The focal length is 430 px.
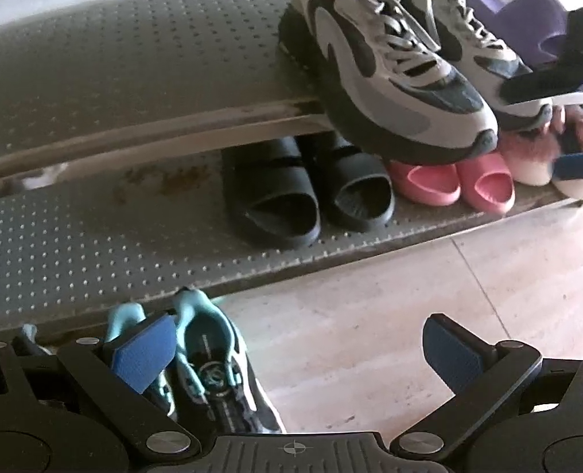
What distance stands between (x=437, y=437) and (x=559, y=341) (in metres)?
0.674

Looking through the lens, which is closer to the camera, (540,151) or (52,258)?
(52,258)

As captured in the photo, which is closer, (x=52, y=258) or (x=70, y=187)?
(x=52, y=258)

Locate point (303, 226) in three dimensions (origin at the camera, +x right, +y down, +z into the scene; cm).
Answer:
(1.6, -1.3, 56.0)

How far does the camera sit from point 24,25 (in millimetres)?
415

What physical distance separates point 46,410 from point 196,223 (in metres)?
0.534

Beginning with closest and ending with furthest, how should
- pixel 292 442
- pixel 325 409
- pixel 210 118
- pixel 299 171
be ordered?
pixel 292 442 < pixel 210 118 < pixel 325 409 < pixel 299 171

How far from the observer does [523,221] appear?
719 mm

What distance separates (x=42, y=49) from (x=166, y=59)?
0.159m

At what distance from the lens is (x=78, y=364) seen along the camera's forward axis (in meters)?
0.083

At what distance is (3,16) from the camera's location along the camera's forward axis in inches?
16.29

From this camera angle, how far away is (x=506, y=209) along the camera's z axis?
2.067ft

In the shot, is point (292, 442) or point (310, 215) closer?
point (292, 442)

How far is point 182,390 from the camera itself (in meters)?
0.432

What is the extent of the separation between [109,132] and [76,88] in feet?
0.270

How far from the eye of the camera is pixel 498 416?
7.0 cm

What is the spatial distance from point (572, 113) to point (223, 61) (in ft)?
2.093

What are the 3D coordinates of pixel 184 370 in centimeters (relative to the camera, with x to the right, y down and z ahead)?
(-11.4, 14.3, 42.9)

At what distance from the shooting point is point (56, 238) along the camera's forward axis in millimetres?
551

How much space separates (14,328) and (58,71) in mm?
333

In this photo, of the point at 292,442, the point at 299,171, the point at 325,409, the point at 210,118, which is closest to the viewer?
the point at 292,442

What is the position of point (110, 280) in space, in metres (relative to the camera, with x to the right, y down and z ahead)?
(-0.238, 0.059, 0.526)

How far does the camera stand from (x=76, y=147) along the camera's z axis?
11.83 inches
